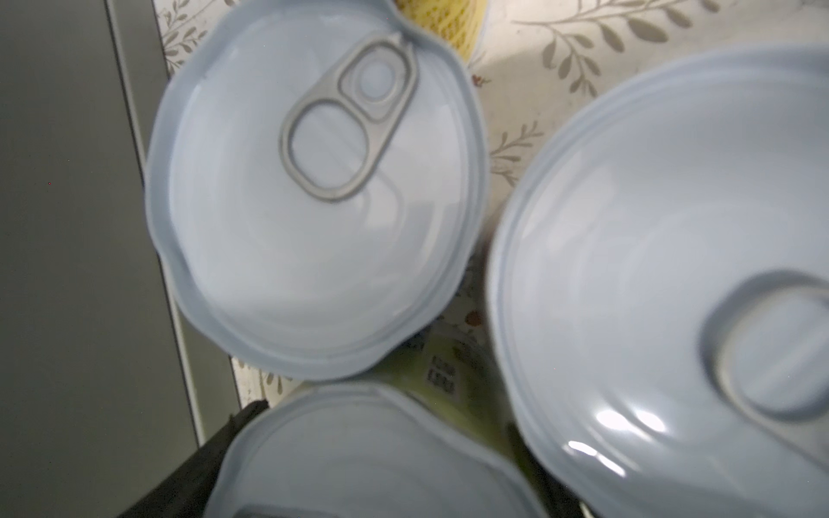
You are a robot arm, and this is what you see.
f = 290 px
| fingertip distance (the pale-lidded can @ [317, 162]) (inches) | 3.1 |
